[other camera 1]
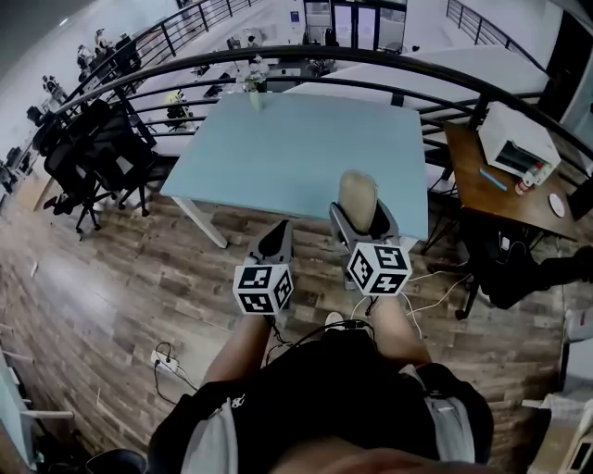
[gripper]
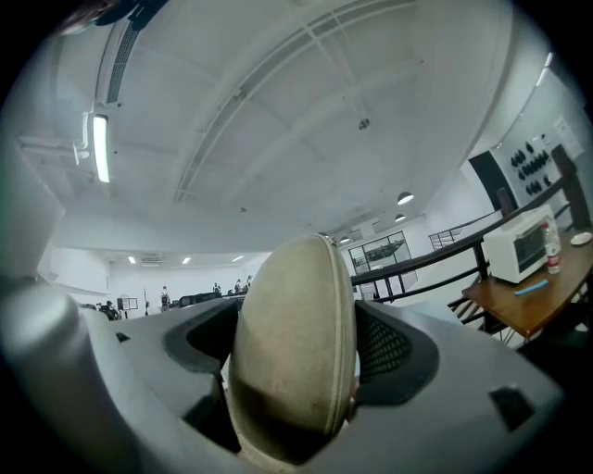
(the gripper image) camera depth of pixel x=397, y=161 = 3.1 meters
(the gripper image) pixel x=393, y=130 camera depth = 2.2 meters
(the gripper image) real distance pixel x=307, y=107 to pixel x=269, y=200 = 2.6 meters
